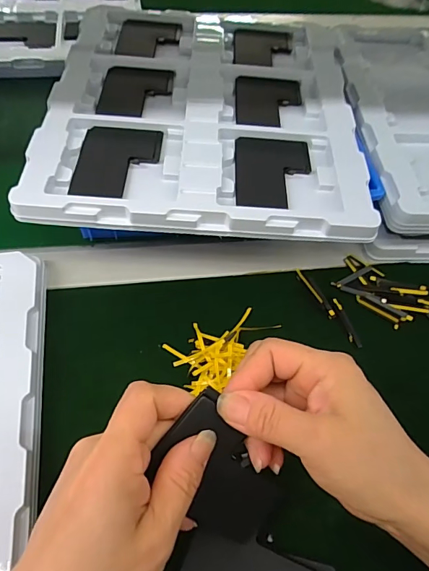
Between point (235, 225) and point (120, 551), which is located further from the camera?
point (235, 225)

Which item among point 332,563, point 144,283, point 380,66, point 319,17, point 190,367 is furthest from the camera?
point 319,17

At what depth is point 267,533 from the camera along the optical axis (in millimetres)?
251

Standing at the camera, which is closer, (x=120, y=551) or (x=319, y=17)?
(x=120, y=551)

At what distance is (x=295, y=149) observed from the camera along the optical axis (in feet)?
1.19

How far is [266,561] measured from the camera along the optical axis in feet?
0.80

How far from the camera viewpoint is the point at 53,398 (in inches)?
11.78

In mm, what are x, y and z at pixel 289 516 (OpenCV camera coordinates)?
(48, 148, 257)

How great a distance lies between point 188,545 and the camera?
0.24m

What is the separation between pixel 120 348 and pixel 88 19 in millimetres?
367

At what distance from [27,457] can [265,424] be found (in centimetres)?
16.1

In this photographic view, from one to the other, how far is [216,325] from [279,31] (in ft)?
1.24

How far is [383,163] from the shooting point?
1.237 feet

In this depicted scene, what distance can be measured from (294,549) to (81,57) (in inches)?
18.09

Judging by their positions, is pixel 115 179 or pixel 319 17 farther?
pixel 319 17

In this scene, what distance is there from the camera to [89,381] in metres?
0.31

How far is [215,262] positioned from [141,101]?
170 millimetres

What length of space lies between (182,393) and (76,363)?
0.14 meters

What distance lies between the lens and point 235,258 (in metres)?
0.39

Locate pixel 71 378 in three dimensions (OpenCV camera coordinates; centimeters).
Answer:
(-10.9, 7.1, 30.8)

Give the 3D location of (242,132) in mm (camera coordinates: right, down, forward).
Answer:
(25, -140, 371)

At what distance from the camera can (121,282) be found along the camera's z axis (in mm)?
363

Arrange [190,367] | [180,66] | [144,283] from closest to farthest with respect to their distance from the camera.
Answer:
[190,367]
[144,283]
[180,66]
